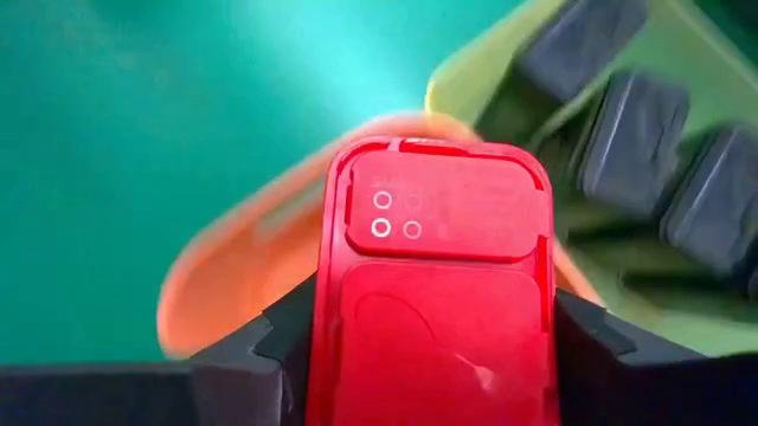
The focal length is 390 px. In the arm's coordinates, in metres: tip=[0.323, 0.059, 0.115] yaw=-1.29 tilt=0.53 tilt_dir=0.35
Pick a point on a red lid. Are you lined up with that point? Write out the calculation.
Red lid: at (441, 295)
Going straight down, the gripper lands at: (421, 279)
Error right in the picture ≈ 0.001 m
Error up in the picture ≈ -0.003 m
Picture right, in the arm's axes = (cos(yaw), sin(yaw)) = (cos(-1.29), sin(-1.29)) = (0.277, -0.961)
Picture up, in the arm's axes = (-sin(yaw), cos(yaw)) = (0.961, 0.277)
Move = error right * picture right + error up * picture up = 0.001 * (0.277, -0.961) + (-0.003) * (0.961, 0.277) = (-0.003, -0.002) m
Target = tip + move = (0.323, 0.059) + (-0.003, -0.002) = (0.320, 0.057) m
Length of the move = sqrt((-0.003)^2 + (-0.002)^2) = 0.004 m
Lined up (within 0.02 m)? 0.004 < 0.02, so yes
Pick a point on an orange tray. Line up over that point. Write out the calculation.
Orange tray: at (237, 284)
Going straight down, the gripper lands at: (421, 279)
Error right in the picture ≈ -0.092 m
Error up in the picture ≈ -0.004 m
Picture right, in the arm's axes = (cos(yaw), sin(yaw)) = (cos(-1.29), sin(-1.29)) = (0.277, -0.961)
Picture up, in the arm's axes = (-sin(yaw), cos(yaw)) = (0.961, 0.277)
Move = error right * picture right + error up * picture up = -0.092 * (0.277, -0.961) + (-0.004) * (0.961, 0.277) = (-0.029, 0.087) m
Target = tip + move = (0.323, 0.059) + (-0.029, 0.087) = (0.294, 0.146) m
Length of the move = sqrt((-0.029)^2 + 0.087^2) = 0.092 m
Lined up already (within 0.02 m)? 0.092 >= 0.02, so no
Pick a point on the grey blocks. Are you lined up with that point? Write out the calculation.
Grey blocks: at (635, 135)
Going straight down, the gripper lands at: (421, 279)
Error right in the picture ≈ 0.086 m
Error up in the picture ≈ 0.055 m
Picture right, in the arm's axes = (cos(yaw), sin(yaw)) = (cos(-1.29), sin(-1.29)) = (0.277, -0.961)
Picture up, in the arm's axes = (-sin(yaw), cos(yaw)) = (0.961, 0.277)
Move = error right * picture right + error up * picture up = 0.086 * (0.277, -0.961) + 0.055 * (0.961, 0.277) = (0.077, -0.067) m
Target = tip + move = (0.323, 0.059) + (0.077, -0.067) = (0.400, -0.008) m
Length of the move = sqrt(0.077^2 + (-0.067)^2) = 0.102 m
Lined up (within 0.02 m)? 0.102 >= 0.02, so no
